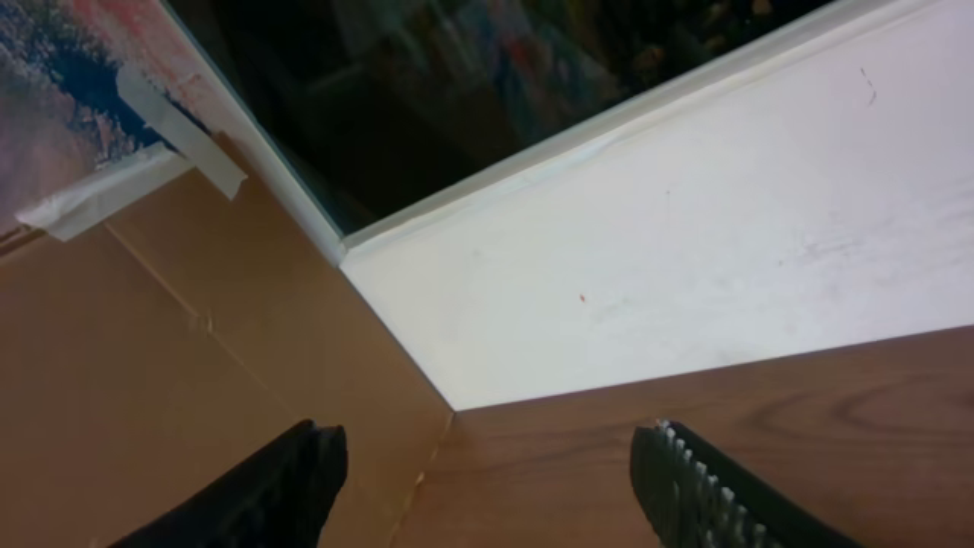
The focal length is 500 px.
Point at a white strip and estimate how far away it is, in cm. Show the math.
Pixel: (72, 210)
Opposite edges: (39, 228), (176, 155)
Size in pixels = √((176 − 39)² + (228 − 155)²) = 155 px
Real size ≈ 17.6 cm
Depth = focal length × real size / size in pixels = 500 × 17.6 / 155 = 56.8 cm
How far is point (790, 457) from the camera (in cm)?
52.9
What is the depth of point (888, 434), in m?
0.495
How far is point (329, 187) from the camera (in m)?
0.792
